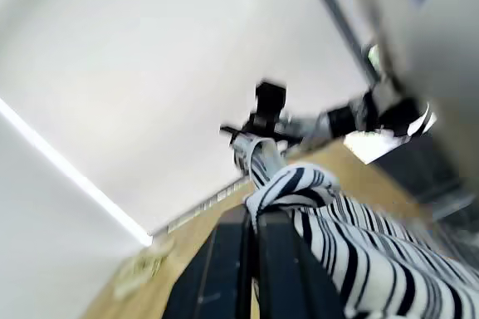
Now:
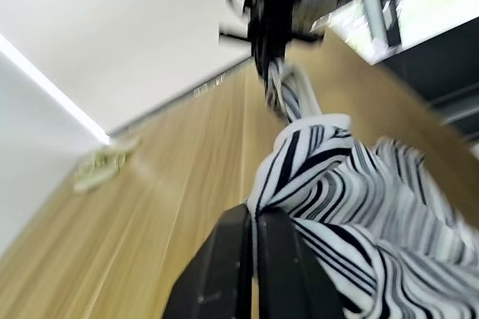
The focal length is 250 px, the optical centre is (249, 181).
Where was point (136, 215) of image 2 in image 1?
out of view
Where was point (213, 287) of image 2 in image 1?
on the gripper
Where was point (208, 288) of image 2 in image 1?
on the gripper
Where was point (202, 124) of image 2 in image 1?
hidden
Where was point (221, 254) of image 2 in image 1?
on the gripper
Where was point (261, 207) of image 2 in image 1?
on the gripper
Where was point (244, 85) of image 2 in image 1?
hidden
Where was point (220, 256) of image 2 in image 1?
on the gripper
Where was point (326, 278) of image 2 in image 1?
on the gripper
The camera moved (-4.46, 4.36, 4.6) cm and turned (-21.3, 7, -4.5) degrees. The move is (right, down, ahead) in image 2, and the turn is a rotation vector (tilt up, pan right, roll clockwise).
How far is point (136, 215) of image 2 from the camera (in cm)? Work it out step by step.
Same point in image 1: out of view, so can't triangulate
Depth by eye ≈ 51.6 cm
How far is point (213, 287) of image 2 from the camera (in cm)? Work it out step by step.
Same point in image 1: it moves with the camera, so can't triangulate
Depth by eye ≈ 6.0 cm
